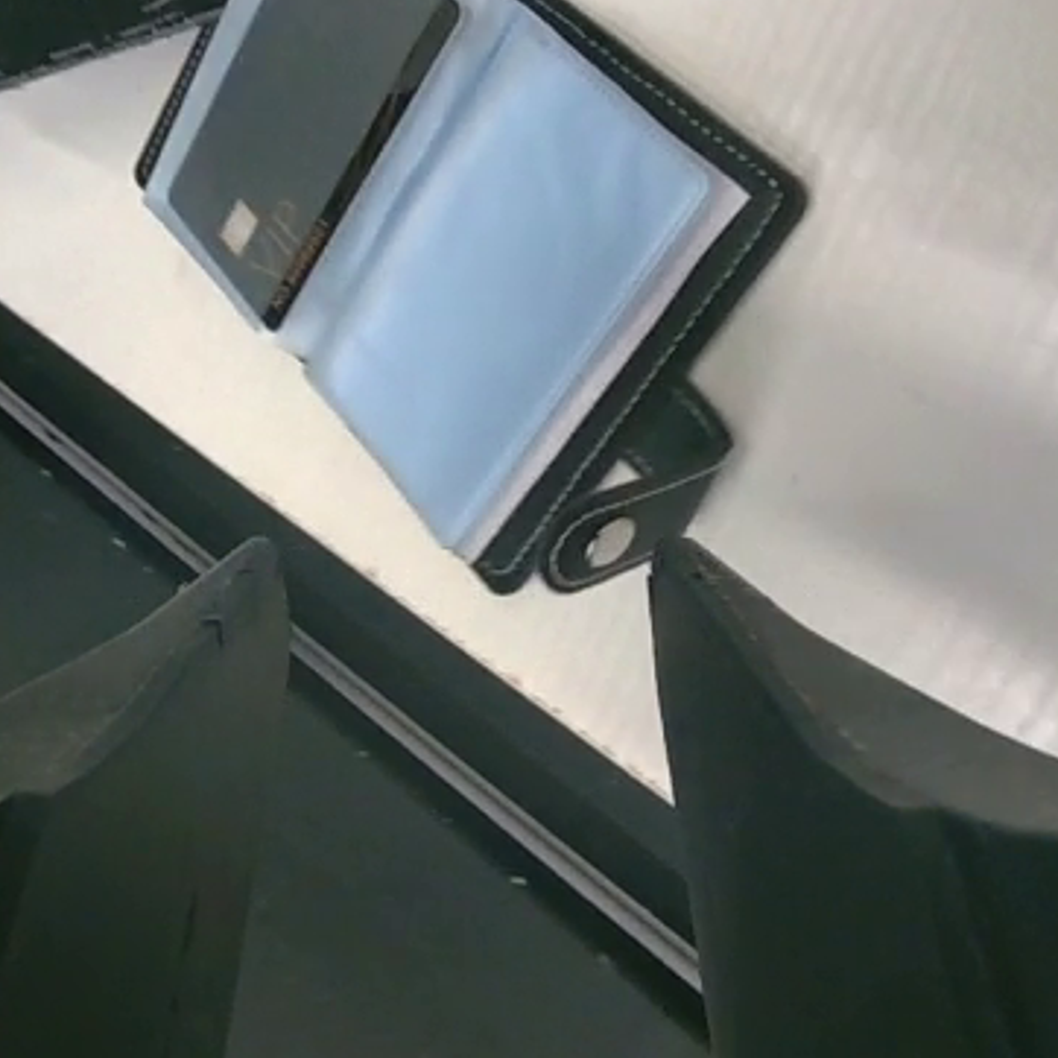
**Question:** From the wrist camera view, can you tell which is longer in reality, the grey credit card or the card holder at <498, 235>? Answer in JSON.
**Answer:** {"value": "card holder"}

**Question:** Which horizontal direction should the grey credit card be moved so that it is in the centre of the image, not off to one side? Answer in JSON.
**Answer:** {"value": "right"}

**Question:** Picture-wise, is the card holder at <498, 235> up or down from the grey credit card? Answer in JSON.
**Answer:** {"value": "down"}

